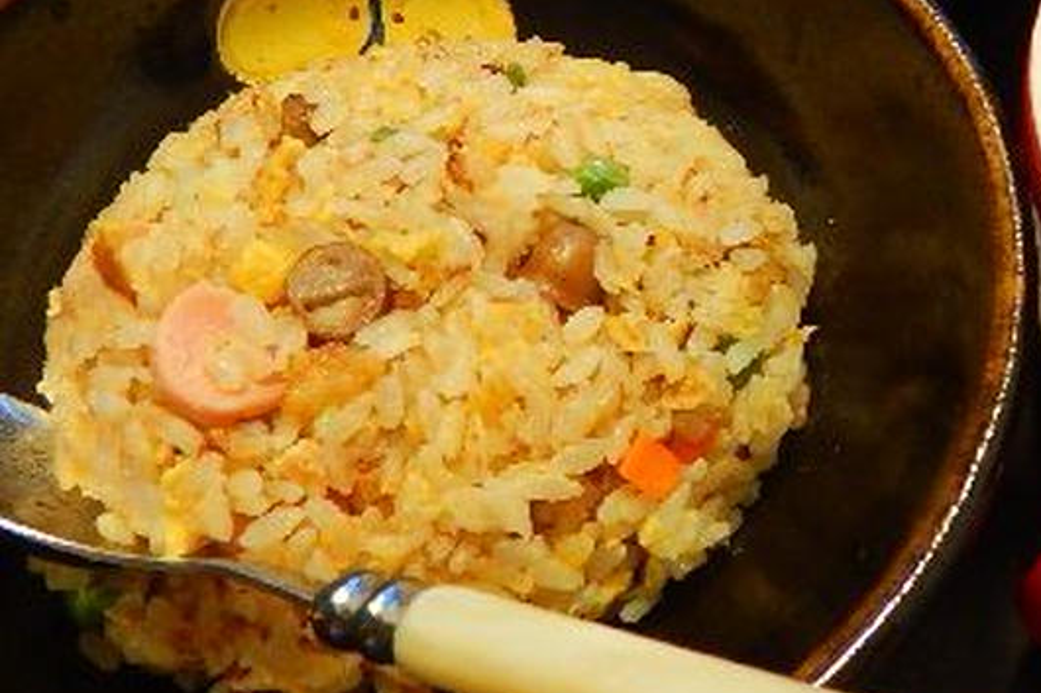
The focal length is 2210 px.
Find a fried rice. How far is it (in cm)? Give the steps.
Location: (425, 358)
Endpoints: (71, 487), (790, 211)
Apparent span = sqrt((790 - 71)**2 + (487 - 211)**2) = 770 px
Real span ~ 12.8 cm
Depth = focal length * real span / apparent span = 2210 * 12.8 / 770 = 36.7 cm
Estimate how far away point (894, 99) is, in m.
0.375
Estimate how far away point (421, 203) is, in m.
0.379
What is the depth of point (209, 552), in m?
0.351
